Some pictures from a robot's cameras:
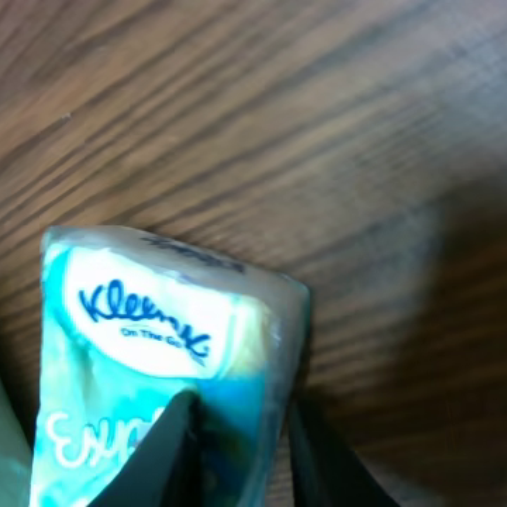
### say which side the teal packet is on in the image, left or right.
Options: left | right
left

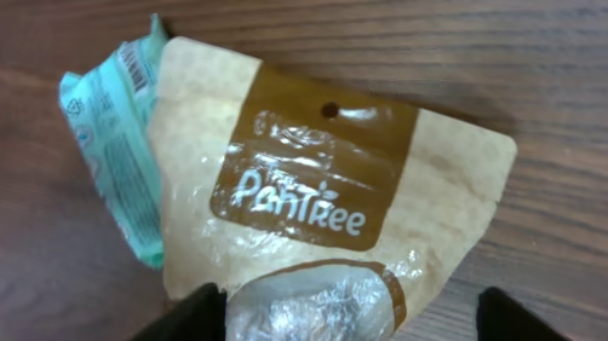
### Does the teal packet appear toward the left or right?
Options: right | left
left

